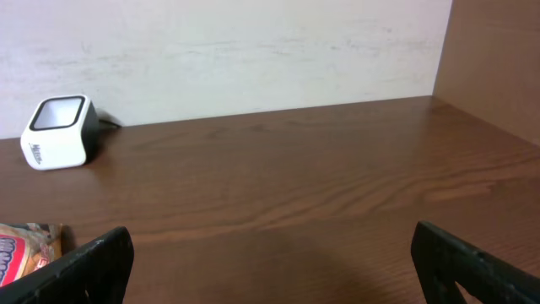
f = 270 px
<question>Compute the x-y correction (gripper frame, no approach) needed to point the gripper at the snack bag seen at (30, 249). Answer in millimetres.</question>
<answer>left 217 millimeters, down 114 millimeters</answer>
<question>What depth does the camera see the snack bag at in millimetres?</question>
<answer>248 millimeters</answer>
